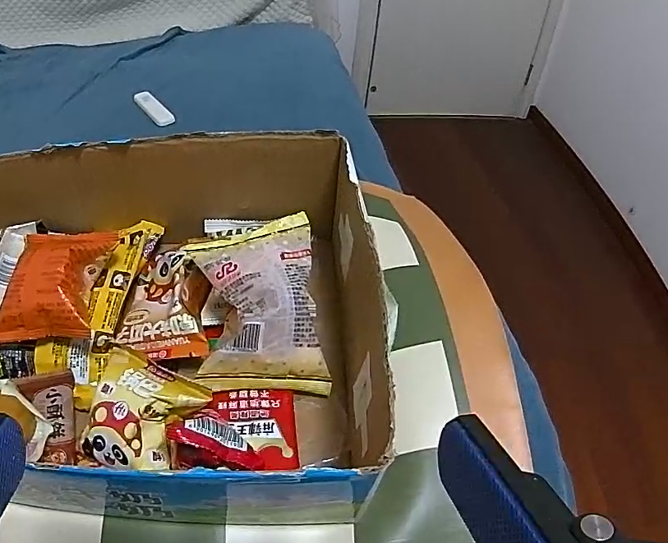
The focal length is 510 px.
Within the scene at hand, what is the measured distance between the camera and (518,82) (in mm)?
1972

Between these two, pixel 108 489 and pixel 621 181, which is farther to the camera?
pixel 621 181

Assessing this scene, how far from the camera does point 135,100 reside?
112.7 centimetres

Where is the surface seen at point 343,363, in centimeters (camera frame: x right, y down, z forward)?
(0.8, 6.3, 34.8)

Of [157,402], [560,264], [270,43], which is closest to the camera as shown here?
[157,402]

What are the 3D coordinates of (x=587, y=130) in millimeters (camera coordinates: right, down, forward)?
(1033, -542, 1796)

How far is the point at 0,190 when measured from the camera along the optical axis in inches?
13.63

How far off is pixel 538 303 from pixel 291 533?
4.398 feet

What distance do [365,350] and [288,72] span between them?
1122mm

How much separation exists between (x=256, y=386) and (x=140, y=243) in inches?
5.81

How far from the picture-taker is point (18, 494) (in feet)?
0.767

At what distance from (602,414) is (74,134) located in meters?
1.538

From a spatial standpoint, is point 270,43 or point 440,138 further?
point 440,138

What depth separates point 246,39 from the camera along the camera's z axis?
1346 mm

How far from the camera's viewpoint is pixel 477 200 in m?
1.703

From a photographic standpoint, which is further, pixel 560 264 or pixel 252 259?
pixel 560 264

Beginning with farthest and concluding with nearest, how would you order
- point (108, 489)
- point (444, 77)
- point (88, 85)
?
1. point (444, 77)
2. point (88, 85)
3. point (108, 489)

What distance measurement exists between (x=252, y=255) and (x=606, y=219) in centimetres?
184.4

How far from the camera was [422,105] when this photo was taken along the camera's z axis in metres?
1.966

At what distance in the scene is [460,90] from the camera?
76.83 inches

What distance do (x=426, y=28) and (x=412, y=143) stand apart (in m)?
0.439

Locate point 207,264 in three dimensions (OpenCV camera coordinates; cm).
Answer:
(-8.1, -0.5, 32.1)

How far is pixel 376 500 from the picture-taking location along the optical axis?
11.42 inches
